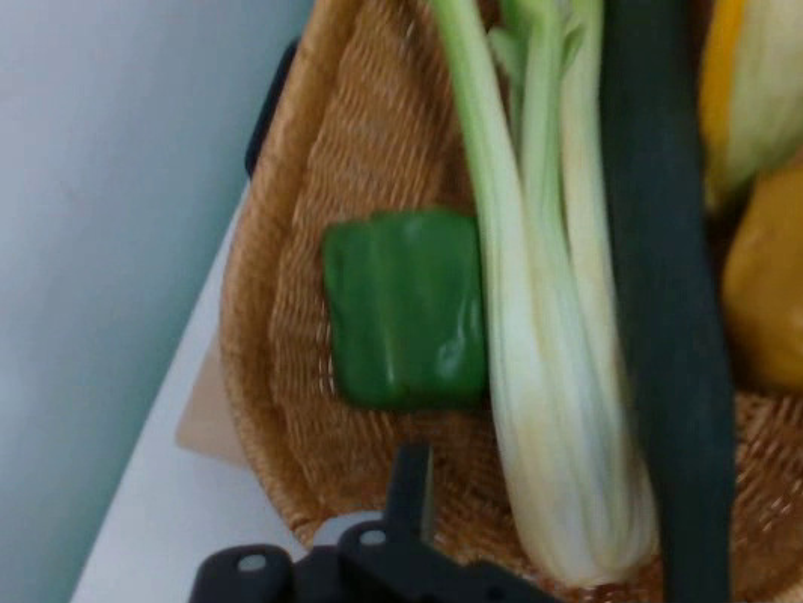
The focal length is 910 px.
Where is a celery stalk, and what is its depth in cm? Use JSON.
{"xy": [553, 407], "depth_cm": 33.7}
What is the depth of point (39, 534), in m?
0.450
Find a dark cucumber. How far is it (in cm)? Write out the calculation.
Location: (672, 330)
Opposite edges: (620, 307), (716, 295)
Size in the image = sqrt((716 - 620)**2 + (307 - 295)**2) = 97 px
True size ~ 3.5 cm
Distance from the camera = focal length * true size / size in the image = 910 * 3.5 / 97 = 32.8 cm
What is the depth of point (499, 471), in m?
0.386
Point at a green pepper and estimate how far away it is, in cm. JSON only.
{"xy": [404, 309], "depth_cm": 34.6}
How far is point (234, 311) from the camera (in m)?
0.344
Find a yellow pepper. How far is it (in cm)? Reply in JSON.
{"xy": [802, 275], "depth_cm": 33.0}
